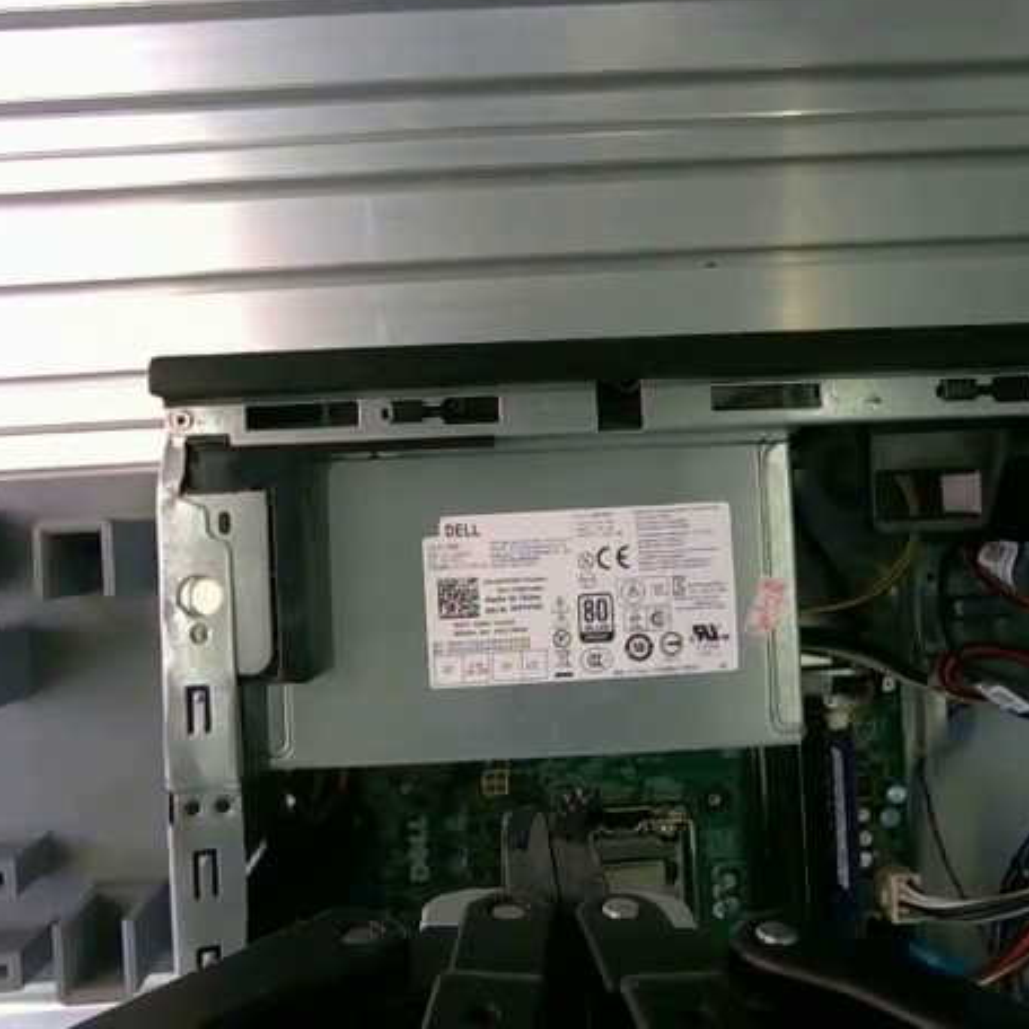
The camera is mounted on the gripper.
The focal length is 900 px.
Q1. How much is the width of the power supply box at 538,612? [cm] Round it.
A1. 8 centimeters.

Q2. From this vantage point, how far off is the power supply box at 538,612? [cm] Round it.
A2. 22 centimeters.

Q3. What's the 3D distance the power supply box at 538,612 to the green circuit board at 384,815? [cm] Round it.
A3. 18 centimeters.

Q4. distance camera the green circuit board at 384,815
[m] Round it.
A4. 0.36 meters.

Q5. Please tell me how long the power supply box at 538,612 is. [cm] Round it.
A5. 11 centimeters.

